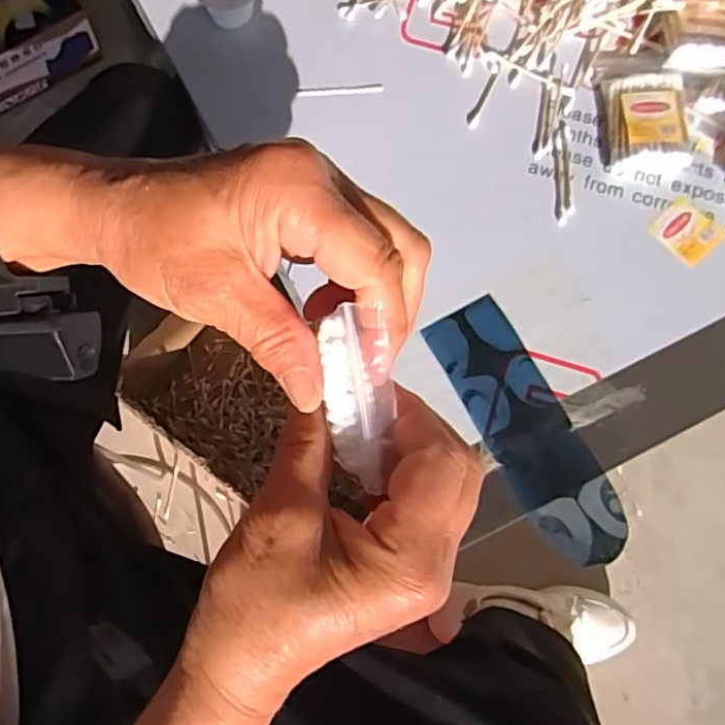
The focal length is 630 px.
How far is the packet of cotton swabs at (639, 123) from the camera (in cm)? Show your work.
Endpoints: (646, 73), (647, 172)
True size ≈ 7.5 cm
Apparent size = √((647 - 646)² + (172 - 73)²) = 99 px
Distance from the camera = focal length × true size / apparent size = 630 × 7.5 / 99 = 47.7 cm
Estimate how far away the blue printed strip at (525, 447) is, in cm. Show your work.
Endpoints: (451, 313), (609, 563)
True size ≈ 20.5 cm
Apparent size = √((609 - 451)² + (563 - 313)²) = 296 px
Distance from the camera = focal length × true size / apparent size = 630 × 20.5 / 296 = 43.6 cm
